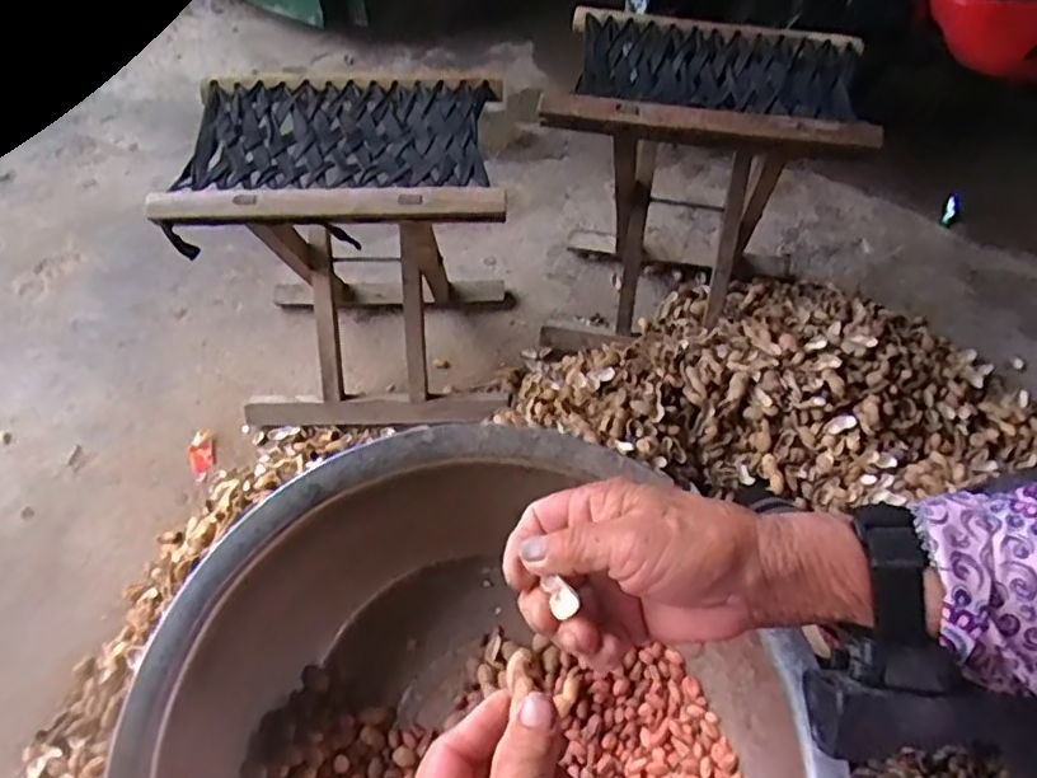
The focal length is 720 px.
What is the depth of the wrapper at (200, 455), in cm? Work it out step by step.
Edges: (200, 430), (200, 481)
Real size ≈ 6.2 cm
Apparent size = 481 - 430 = 51 px
Depth = focal length * real size / apparent size = 720 * 6.2 / 51 = 87.5 cm
